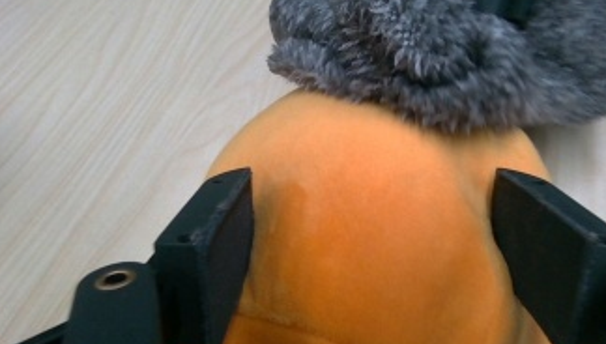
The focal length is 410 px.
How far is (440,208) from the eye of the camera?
0.284ft

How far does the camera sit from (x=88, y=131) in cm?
27.0

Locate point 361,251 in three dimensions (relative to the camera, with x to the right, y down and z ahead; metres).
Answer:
(0.013, 0.017, 0.086)

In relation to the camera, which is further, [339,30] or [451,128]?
[339,30]

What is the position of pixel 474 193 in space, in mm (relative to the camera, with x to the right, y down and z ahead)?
(42, 5, 95)

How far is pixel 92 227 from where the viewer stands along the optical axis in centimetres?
22.7

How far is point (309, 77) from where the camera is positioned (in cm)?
11.2

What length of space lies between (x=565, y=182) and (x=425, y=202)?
146 mm

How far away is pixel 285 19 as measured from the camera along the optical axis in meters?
0.141

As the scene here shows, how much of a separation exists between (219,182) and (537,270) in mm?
70

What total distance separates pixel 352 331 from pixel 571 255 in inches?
1.76

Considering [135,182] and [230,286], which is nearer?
[230,286]

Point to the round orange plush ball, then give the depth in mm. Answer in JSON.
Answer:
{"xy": [371, 225], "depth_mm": 87}

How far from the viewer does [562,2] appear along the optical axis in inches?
5.57

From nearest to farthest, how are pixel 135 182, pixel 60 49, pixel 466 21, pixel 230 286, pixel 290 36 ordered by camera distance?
pixel 230 286, pixel 466 21, pixel 290 36, pixel 135 182, pixel 60 49

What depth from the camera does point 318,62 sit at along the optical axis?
0.383ft

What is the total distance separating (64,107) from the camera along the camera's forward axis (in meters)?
0.288
